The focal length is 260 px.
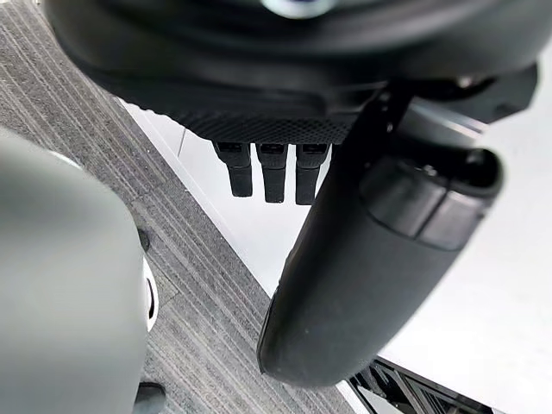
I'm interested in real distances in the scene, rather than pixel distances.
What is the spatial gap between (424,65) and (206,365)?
0.700 metres

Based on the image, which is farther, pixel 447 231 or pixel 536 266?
pixel 536 266

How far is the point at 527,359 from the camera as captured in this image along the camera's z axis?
0.566 ft

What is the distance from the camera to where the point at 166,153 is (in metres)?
0.544

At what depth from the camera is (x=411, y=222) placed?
4.0cm

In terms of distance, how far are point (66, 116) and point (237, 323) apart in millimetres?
583

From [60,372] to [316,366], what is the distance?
4.23 inches

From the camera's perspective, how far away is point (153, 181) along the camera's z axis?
579 mm

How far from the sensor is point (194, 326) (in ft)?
1.947

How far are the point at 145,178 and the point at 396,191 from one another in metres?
0.637

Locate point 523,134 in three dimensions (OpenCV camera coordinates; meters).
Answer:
(0.093, -0.034, 0.101)

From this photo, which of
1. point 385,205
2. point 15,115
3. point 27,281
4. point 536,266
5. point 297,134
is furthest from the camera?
point 15,115

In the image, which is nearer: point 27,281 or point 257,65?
point 257,65

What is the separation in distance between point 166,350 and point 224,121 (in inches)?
25.06

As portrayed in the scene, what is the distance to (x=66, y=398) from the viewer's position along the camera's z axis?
0.100 metres

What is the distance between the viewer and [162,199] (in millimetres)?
585

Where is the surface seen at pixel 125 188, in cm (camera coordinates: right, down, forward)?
(-35.4, -6.7, 55.5)

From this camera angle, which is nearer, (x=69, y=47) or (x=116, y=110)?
(x=69, y=47)

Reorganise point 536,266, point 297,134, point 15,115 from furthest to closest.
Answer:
1. point 15,115
2. point 536,266
3. point 297,134

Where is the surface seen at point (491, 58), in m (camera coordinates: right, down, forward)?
(0.035, -0.028, 0.044)

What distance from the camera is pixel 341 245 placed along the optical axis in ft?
0.145

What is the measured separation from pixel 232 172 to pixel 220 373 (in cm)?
62.9

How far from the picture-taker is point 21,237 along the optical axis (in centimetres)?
10.9
